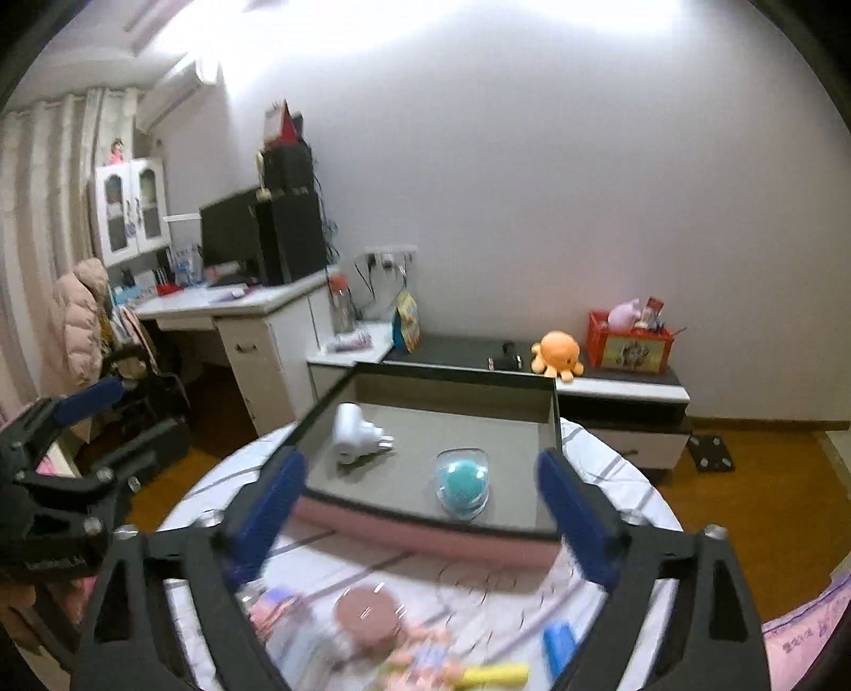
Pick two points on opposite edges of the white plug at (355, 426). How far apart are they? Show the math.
Real size ≈ 6.4 cm
Endpoints: (347, 403), (367, 456)
Size in pixels = √((367 − 347)² + (456 − 403)²) = 57 px
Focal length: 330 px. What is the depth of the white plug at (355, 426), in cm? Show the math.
Depth = focal length × real size ÷ size in pixels = 330 × 6.4 ÷ 57 = 37.1 cm
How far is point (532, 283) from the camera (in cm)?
124.1
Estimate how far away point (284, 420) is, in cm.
126.8
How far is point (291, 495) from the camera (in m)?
0.098
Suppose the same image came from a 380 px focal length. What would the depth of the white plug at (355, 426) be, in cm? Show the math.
Depth = focal length × real size ÷ size in pixels = 380 × 6.4 ÷ 57 = 42.7 cm
